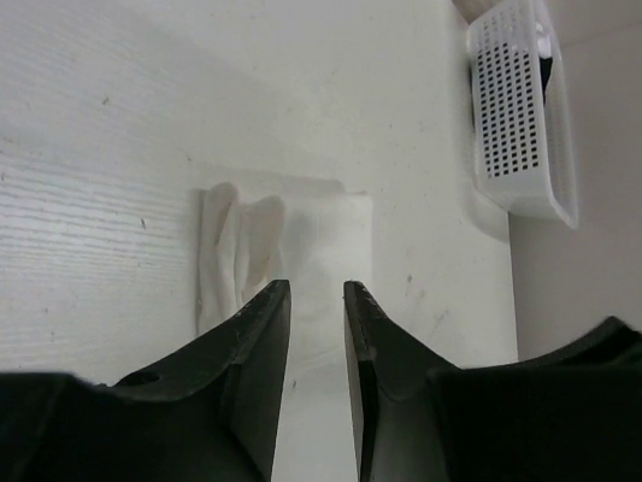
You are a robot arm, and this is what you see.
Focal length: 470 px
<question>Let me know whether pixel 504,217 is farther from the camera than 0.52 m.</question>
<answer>yes</answer>
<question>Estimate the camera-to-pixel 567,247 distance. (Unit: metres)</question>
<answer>It's roughly 0.786 m from the lens.</answer>
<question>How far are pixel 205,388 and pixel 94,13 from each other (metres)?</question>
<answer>My estimate is 0.239 m.</answer>
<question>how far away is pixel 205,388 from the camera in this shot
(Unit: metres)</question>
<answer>Close to 0.067 m.</answer>
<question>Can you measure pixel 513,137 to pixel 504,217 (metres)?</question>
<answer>Around 0.182 m.</answer>
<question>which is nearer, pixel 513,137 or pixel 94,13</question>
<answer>The nearer one is pixel 94,13.</answer>
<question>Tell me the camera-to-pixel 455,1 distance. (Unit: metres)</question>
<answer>Close to 0.693 m.</answer>
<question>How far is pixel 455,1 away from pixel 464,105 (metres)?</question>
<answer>About 0.163 m apart.</answer>
